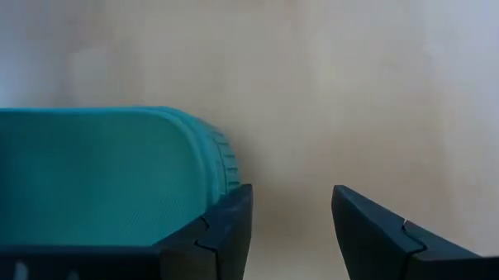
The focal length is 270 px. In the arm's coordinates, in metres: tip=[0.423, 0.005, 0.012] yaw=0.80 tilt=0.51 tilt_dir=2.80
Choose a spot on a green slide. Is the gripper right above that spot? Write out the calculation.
Green slide: pixel (98, 178)
Where the gripper would land: (296, 195)
Offset right in the image: about -0.080 m
Offset up in the image: about 0.008 m
Image right, in the arm's axes = (cos(yaw), sin(yaw)) = (cos(0.80), sin(0.80)) = (0.697, 0.717)
Image up, in the arm's axes = (-sin(yaw), cos(yaw)) = (-0.717, 0.697)
Move = offset right * image right + offset up * image up = -0.080 * (0.697, 0.717) + 0.008 * (-0.717, 0.697) = (-0.061, -0.052) m
New position = tip + move = (0.423, 0.005) + (-0.061, -0.052) = (0.362, -0.047) m
Length of the move = sqrt((-0.061)^2 + (-0.052)^2) = 0.080 m
Lined up (within 0.02 m)? 0.080 >= 0.02, so no
